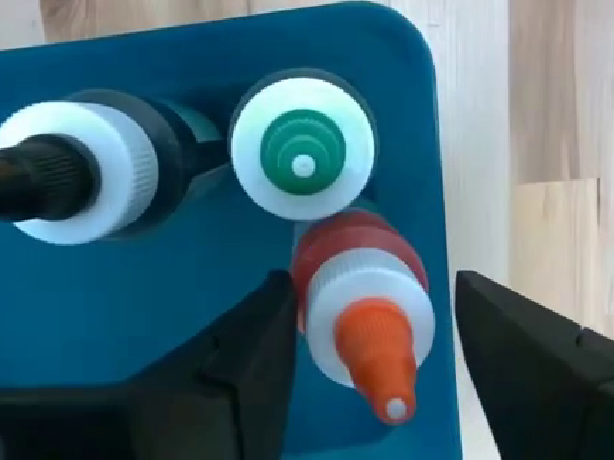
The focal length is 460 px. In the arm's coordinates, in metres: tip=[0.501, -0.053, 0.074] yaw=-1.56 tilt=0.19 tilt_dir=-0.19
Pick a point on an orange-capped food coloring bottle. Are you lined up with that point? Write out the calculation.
Orange-capped food coloring bottle: at (357, 271)
Spot straight below the gripper: (376, 286)
Error right in the image ≈ -0.006 m
Error up in the image ≈ 0.009 m
Image right, in the arm's axes = (cos(yaw), sin(yaw)) = (cos(-1.56), sin(-1.56)) = (0.011, -1.000)
Image up, in the arm's axes = (-sin(yaw), cos(yaw)) = (1.000, 0.011)
Move = error right × image right + error up × image up = -0.006 × (0.011, -1.000) + 0.009 × (1.000, 0.011) = (0.009, 0.006) m
Target = tip + move = (0.501, -0.053) + (0.009, 0.006) = (0.510, -0.047) m
Length of the move = √(0.009² + 0.006²) = 0.011 m
Lined up (within 0.02 m)? 0.011 < 0.02, so yes
